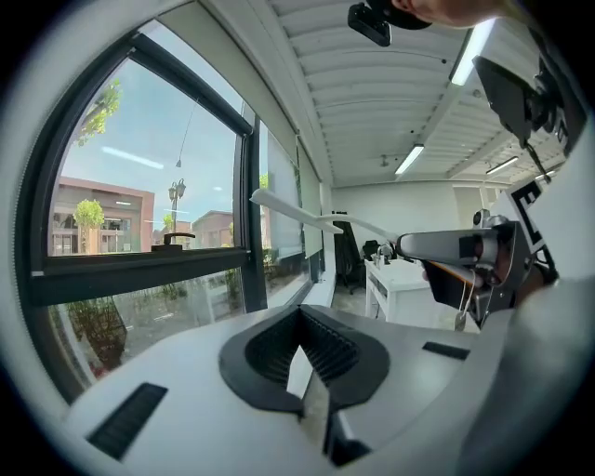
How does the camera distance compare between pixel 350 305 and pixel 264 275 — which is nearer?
pixel 264 275

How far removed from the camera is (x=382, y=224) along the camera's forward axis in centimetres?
345.8

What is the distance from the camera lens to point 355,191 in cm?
373.7

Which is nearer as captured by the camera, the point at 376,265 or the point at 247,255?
the point at 247,255

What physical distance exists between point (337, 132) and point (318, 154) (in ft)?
1.72

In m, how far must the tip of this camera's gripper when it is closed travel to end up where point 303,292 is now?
1.90

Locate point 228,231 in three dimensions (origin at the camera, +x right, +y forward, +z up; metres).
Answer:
(-0.394, 0.751, 0.036)

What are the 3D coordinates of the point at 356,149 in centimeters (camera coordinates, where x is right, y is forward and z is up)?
(120.4, 247.0, 180.3)

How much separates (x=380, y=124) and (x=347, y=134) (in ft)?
1.96

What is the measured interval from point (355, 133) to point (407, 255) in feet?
9.15

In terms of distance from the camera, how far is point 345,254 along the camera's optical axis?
9.766 ft

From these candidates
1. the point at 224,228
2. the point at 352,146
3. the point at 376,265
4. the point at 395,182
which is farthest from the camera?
the point at 395,182

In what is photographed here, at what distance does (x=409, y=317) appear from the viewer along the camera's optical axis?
2.755 feet

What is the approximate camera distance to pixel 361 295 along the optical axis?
2599 mm

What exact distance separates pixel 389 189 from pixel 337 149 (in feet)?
6.86

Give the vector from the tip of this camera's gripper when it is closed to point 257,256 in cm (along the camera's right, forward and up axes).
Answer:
(-23.9, 69.1, -5.7)

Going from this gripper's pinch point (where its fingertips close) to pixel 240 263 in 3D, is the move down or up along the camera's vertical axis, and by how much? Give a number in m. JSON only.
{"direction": "down", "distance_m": 0.088}

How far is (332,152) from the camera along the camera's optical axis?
2.59 metres

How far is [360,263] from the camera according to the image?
3.00 meters

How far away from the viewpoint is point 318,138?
2019 mm

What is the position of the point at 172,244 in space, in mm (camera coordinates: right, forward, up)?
(-458, 414, -28)

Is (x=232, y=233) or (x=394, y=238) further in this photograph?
(x=232, y=233)

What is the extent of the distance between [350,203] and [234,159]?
3.54 meters

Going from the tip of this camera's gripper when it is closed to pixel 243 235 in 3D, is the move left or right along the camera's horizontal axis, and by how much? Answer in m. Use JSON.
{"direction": "left", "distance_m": 0.315}

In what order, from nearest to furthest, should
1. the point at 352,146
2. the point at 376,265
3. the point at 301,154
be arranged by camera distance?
the point at 376,265 → the point at 301,154 → the point at 352,146

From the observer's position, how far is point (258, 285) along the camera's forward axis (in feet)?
2.62

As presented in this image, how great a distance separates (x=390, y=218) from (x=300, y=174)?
300.4 centimetres
